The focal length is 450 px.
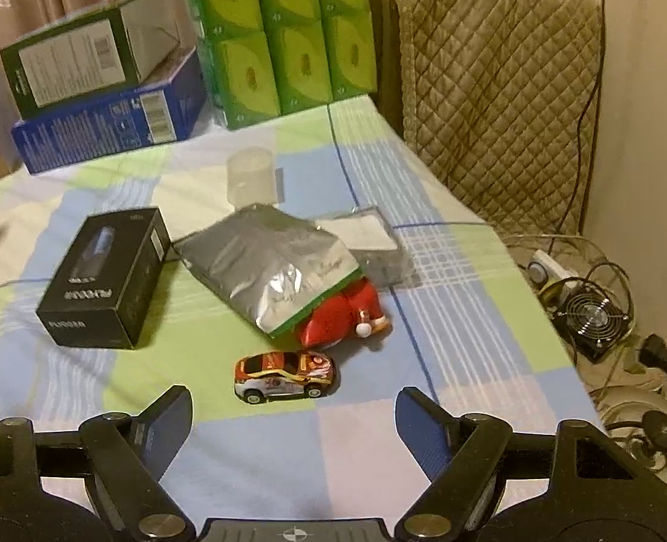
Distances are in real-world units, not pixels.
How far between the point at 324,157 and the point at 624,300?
62.9cm

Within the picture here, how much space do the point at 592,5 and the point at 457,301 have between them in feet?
2.316

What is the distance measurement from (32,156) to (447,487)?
73.0 centimetres

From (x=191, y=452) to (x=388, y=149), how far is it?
1.304 ft

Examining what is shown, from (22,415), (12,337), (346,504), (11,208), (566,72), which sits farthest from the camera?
(566,72)

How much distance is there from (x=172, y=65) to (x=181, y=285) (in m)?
0.418

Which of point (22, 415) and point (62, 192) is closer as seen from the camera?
point (22, 415)

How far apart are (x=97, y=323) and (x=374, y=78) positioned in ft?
1.779

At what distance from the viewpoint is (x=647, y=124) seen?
0.609 metres

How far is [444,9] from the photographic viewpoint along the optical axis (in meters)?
0.628

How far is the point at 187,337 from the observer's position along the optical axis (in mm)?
331

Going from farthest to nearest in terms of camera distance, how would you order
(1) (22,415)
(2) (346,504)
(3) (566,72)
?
1. (3) (566,72)
2. (1) (22,415)
3. (2) (346,504)

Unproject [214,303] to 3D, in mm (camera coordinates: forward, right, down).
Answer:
(356, -96, 26)

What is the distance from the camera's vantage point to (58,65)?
49.2 centimetres

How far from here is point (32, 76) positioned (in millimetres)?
492

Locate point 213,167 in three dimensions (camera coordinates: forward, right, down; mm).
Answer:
(527, -144, -127)

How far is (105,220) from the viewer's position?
380mm

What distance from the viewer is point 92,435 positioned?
0.079m

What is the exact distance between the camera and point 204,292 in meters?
0.365

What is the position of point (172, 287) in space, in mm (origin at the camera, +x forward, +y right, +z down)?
(373, -138, 14)

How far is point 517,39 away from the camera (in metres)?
0.660

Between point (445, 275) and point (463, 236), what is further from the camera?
point (463, 236)

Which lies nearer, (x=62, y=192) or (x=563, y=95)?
(x=62, y=192)
